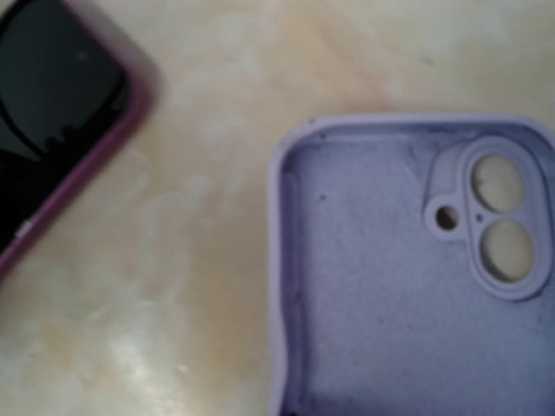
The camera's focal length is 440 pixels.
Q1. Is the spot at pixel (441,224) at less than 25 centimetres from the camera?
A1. yep

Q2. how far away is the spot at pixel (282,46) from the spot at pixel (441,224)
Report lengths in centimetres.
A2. 6.7 centimetres

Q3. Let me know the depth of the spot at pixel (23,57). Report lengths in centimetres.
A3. 13.7 centimetres

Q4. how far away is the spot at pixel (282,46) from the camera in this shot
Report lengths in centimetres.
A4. 12.5 centimetres

